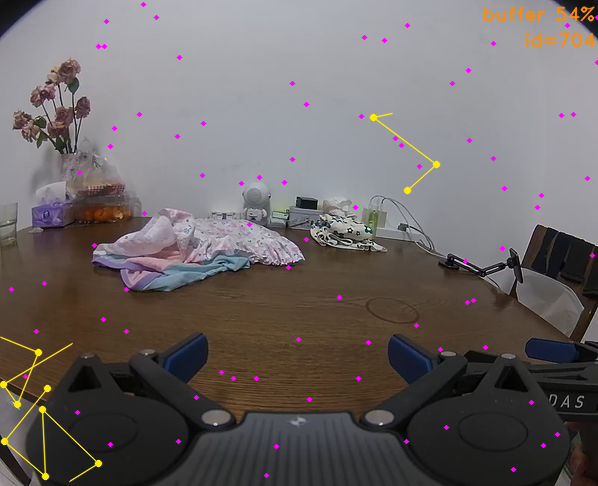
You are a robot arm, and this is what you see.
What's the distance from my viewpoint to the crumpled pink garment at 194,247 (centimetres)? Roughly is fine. ~47 centimeters
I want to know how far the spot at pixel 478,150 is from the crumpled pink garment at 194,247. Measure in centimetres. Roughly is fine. ~104 centimeters
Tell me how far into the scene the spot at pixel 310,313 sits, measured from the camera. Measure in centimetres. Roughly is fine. ~35 centimeters
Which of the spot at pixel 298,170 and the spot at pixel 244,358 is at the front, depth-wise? the spot at pixel 244,358
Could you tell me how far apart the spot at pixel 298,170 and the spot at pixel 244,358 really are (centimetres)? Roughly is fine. ~73 centimeters
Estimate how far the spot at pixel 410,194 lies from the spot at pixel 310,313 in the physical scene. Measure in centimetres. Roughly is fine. ~73 centimeters
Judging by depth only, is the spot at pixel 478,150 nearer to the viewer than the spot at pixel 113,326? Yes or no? no
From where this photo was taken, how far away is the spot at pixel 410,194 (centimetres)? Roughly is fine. ~90 centimeters
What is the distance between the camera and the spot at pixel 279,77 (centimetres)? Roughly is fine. ~75 centimeters
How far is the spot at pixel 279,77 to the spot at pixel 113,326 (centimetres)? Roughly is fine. ~85 centimeters
